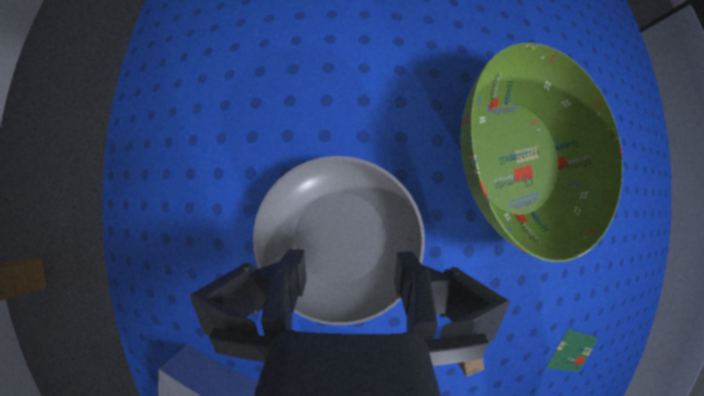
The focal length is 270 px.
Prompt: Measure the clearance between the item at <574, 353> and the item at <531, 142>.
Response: roughly 14.2 centimeters

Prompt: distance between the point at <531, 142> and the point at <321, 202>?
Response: roughly 20.2 centimeters

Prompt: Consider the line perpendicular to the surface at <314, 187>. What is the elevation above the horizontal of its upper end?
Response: roughly 56°

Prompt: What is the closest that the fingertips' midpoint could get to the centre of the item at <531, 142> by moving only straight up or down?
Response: roughly 17.0 centimeters

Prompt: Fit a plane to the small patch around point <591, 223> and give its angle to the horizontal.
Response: roughly 78°

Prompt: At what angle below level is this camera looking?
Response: roughly 90°

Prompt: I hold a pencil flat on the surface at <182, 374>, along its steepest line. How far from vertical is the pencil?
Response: roughly 0°

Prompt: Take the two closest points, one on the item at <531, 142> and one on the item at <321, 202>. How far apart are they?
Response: roughly 3.9 centimeters

